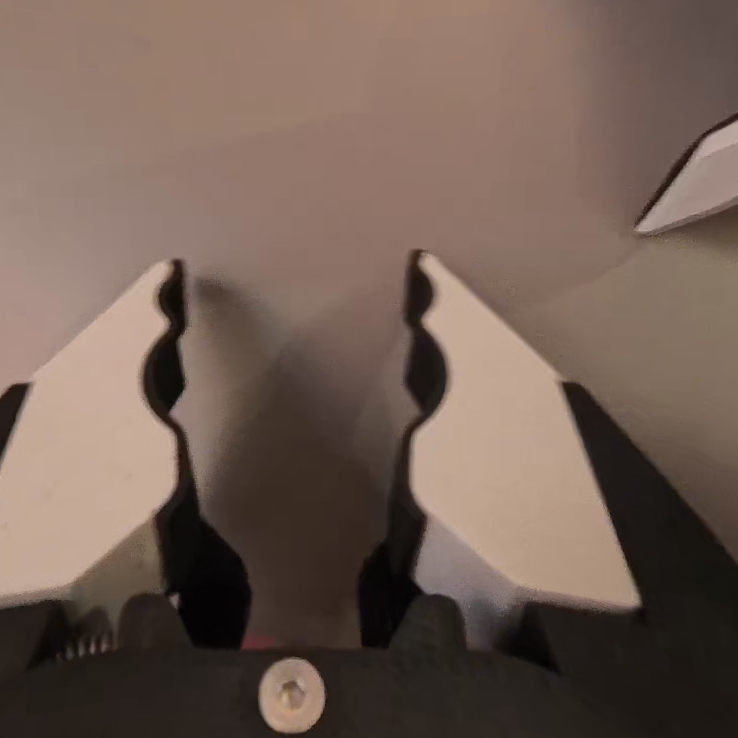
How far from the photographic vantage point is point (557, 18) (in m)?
0.166

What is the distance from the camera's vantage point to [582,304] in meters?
0.155

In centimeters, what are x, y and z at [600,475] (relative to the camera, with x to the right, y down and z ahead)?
(3.1, 1.4, 8.2)

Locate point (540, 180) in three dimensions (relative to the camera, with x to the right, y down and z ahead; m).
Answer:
(0.048, -0.055, 0.159)

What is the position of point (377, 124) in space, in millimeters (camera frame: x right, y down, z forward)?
(2, -75, 160)

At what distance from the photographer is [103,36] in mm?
161

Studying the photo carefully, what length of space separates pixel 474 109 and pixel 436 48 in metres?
0.024

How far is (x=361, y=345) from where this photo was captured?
15.1 cm

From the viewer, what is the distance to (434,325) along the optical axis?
0.350 feet

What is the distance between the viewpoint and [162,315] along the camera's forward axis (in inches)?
4.03

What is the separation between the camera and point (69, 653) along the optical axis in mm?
64

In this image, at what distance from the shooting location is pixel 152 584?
0.235 feet

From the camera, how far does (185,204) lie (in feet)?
0.507
